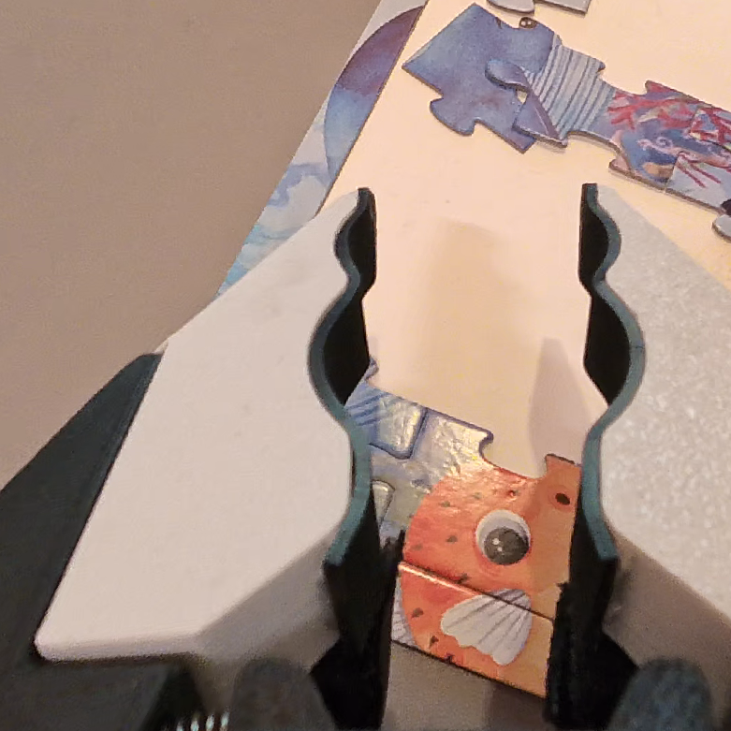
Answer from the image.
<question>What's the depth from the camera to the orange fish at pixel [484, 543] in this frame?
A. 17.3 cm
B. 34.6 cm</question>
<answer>A.</answer>
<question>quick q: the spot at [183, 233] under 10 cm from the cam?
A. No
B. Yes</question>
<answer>A.</answer>
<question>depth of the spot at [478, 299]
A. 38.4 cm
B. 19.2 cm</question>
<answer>B.</answer>
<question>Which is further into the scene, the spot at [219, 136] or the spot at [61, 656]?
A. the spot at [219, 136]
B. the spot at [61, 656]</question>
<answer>A.</answer>
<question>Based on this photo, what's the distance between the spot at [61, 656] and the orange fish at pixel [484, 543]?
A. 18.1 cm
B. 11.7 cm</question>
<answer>B.</answer>
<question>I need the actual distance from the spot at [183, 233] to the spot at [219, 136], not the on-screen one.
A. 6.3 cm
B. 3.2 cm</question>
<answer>B.</answer>
